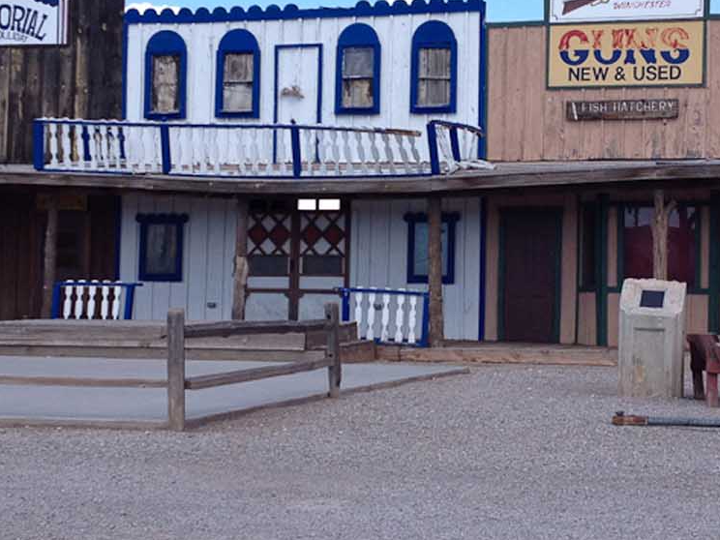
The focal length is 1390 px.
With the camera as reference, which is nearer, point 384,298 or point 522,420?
point 522,420

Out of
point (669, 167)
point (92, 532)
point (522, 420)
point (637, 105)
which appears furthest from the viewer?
point (637, 105)

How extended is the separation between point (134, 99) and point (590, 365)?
9.08 meters

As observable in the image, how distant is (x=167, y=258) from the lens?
890 inches

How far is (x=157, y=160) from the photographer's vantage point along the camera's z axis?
21193 millimetres

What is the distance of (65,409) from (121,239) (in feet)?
32.7

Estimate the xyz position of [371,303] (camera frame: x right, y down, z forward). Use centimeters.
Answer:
(17, 48, 2028)

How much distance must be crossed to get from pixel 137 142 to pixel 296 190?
287 centimetres

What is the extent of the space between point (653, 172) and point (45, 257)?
370 inches

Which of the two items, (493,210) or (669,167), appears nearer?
(669,167)

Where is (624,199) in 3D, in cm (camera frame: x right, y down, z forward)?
(395, -105, 2060)

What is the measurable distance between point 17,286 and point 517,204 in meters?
8.48

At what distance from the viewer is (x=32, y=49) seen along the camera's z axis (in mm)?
23582

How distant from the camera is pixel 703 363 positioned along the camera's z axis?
1375 centimetres

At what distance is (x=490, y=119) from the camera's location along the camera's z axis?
21283 mm

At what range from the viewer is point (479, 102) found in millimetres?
21291

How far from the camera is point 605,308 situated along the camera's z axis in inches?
815

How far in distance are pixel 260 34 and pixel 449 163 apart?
4551mm

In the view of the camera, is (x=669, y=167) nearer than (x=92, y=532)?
No

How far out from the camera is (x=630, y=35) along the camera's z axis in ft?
68.1

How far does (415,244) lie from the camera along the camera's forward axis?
850 inches

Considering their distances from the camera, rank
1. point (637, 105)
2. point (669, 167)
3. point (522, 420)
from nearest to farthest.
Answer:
point (522, 420), point (669, 167), point (637, 105)

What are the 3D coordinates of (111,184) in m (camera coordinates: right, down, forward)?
(-3.65, -1.27, 20.60)
